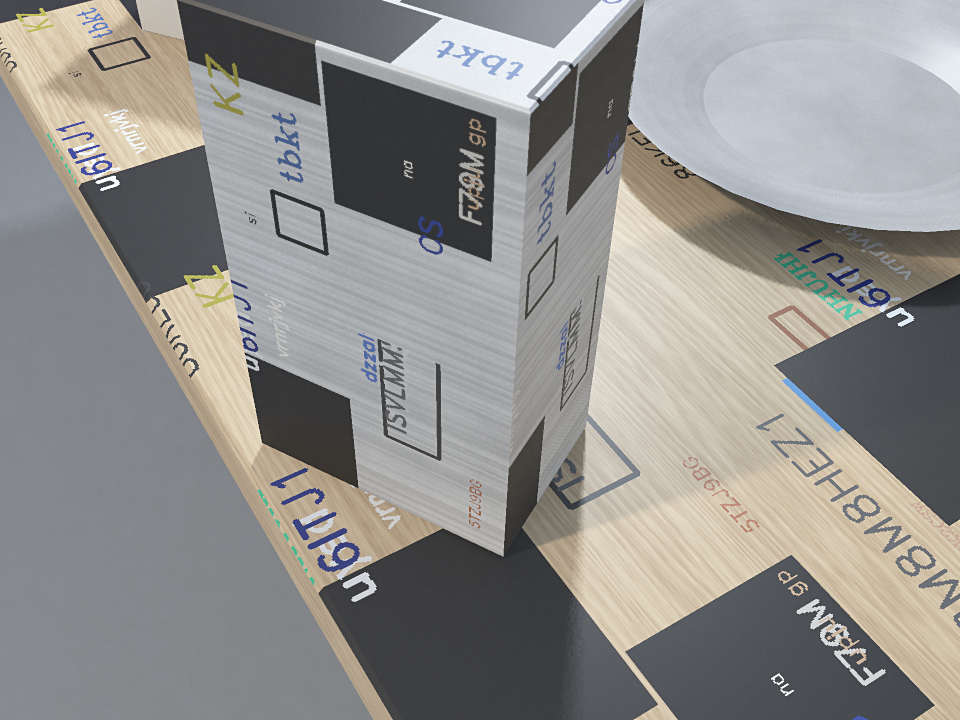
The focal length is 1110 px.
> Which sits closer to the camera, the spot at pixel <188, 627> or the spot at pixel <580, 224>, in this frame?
The spot at pixel <580, 224>.
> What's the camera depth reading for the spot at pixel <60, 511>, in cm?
126.9 centimetres.
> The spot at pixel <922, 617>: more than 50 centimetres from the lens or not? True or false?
False.
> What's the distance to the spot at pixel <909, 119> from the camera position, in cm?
52.7 centimetres.
